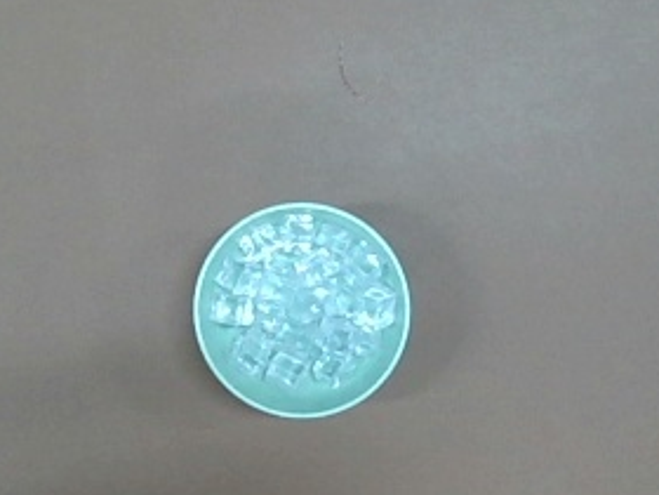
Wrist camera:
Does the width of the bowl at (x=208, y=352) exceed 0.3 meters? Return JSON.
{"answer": false}

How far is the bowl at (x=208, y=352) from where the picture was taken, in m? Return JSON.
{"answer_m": 0.576}

